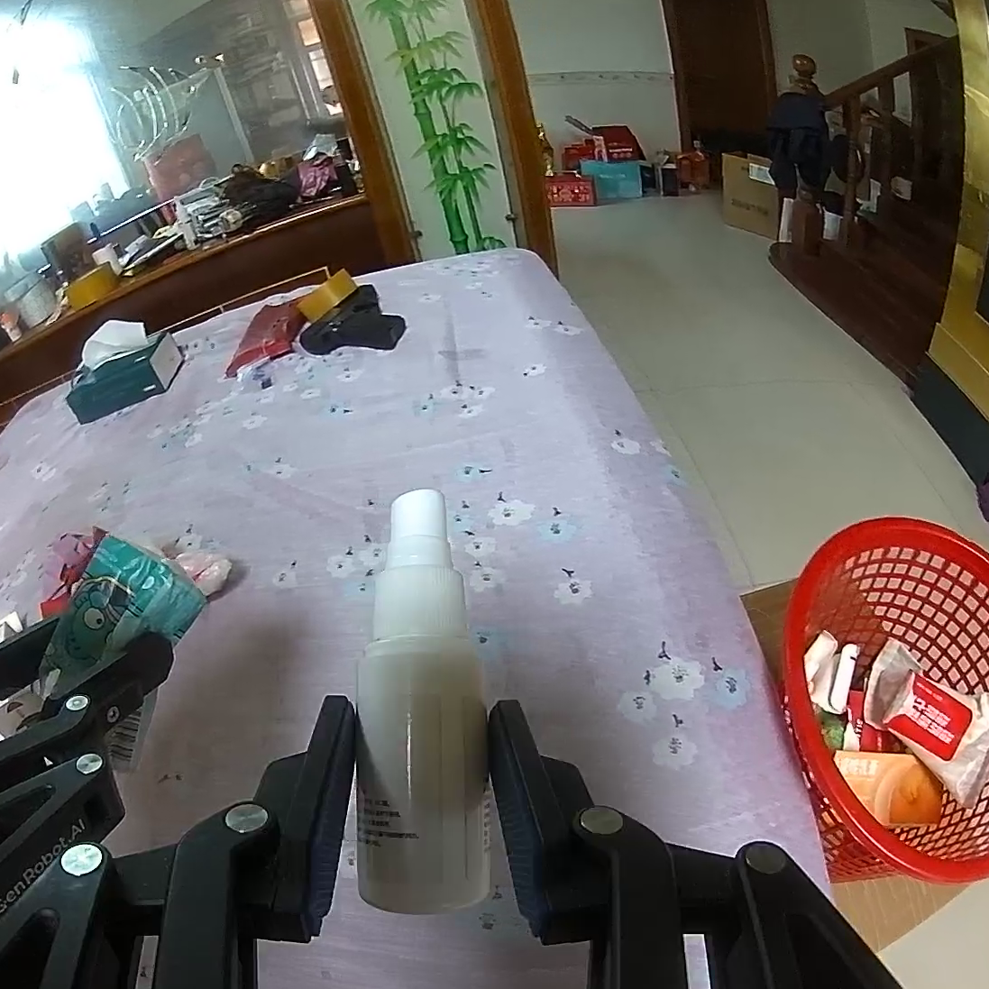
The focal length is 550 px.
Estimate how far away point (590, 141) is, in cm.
294.1
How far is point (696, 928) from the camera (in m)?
0.063
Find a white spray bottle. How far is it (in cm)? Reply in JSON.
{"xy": [423, 713], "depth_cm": 11.0}
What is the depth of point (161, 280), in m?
0.812
